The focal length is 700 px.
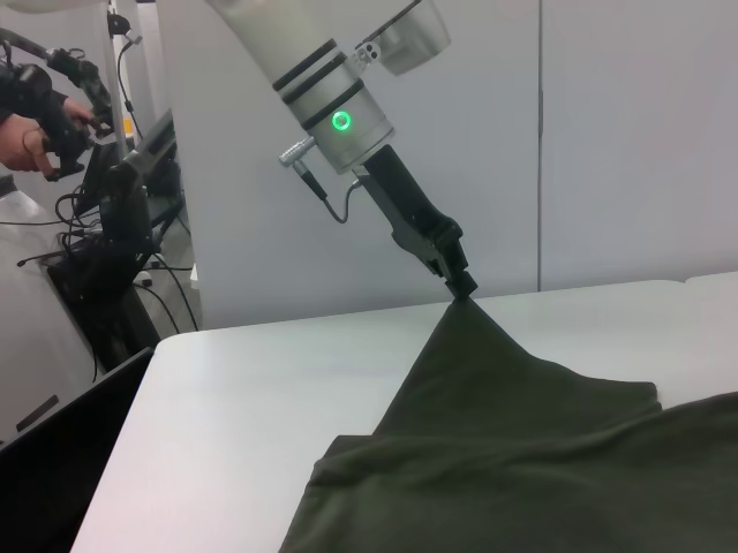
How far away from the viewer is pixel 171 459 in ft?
1.67

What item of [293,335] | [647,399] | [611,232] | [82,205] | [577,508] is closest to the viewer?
[577,508]

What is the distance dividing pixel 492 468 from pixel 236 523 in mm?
163

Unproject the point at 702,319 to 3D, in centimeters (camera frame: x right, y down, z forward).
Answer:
(32.3, 4.0, 69.6)

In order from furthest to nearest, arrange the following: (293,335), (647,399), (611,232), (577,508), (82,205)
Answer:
(82,205) → (611,232) → (293,335) → (647,399) → (577,508)

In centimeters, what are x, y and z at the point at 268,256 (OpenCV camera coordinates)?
(-12.2, -2.6, 79.5)

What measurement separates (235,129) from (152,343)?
1.04 meters

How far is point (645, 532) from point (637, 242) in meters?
0.52

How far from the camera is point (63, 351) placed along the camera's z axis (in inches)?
61.89

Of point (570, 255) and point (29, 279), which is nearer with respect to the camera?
point (570, 255)

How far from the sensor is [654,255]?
851mm

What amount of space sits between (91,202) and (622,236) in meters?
1.10

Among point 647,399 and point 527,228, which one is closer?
point 647,399

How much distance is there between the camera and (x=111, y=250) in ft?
4.54

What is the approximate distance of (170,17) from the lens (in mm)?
704

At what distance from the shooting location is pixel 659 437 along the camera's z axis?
47.3 cm

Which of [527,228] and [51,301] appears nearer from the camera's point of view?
[527,228]

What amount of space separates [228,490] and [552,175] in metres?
0.52

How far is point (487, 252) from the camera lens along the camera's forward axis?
82.6 centimetres

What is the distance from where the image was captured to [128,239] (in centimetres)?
138.1

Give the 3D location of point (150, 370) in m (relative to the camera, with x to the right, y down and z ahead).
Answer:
(-0.213, 0.086, 0.665)

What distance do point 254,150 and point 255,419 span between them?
32.3 cm

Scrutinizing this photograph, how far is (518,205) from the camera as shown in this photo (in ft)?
2.67
